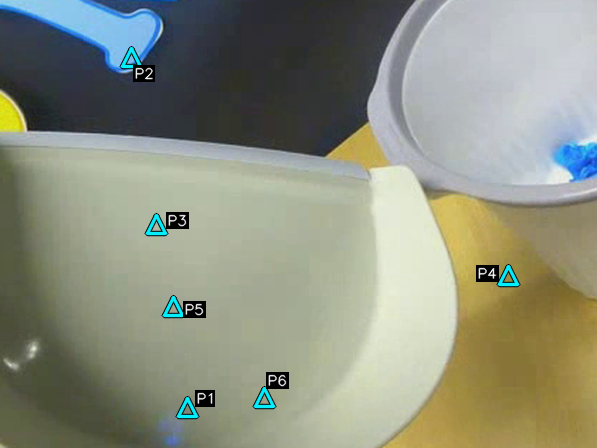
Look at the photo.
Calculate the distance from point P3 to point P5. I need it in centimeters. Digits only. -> 3.6
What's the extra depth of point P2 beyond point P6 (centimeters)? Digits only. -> 34.2
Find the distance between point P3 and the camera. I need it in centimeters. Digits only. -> 16.3
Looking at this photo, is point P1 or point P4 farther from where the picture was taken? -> point P4
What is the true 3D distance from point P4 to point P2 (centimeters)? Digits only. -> 47.8
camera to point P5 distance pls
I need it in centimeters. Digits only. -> 15.4
